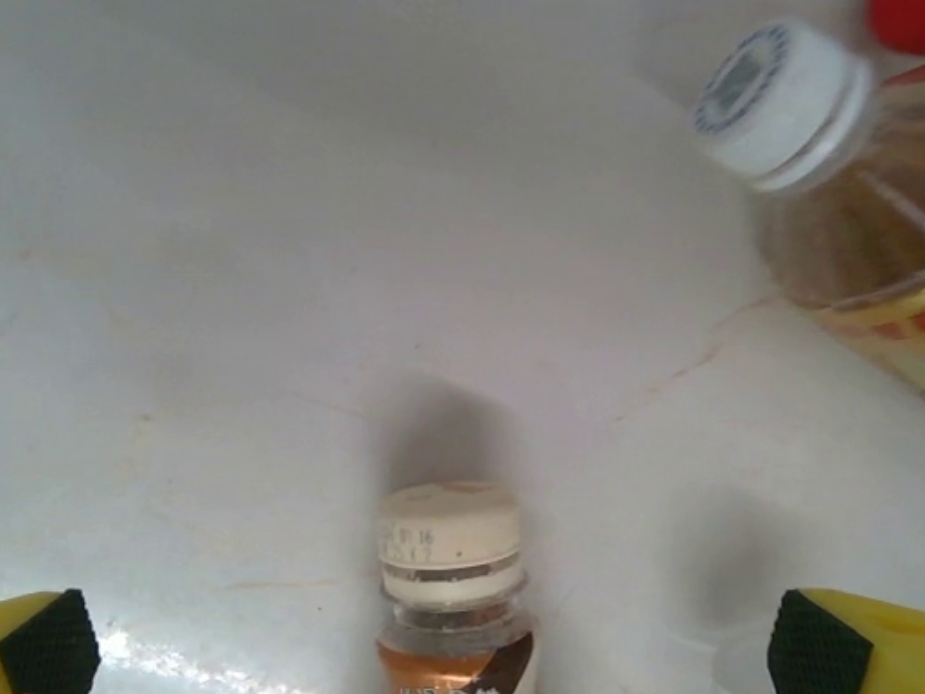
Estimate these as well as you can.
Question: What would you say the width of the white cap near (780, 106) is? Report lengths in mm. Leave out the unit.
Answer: 31

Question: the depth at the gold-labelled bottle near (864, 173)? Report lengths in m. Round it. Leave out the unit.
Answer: 0.14

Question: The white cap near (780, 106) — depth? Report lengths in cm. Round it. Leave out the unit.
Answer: 14

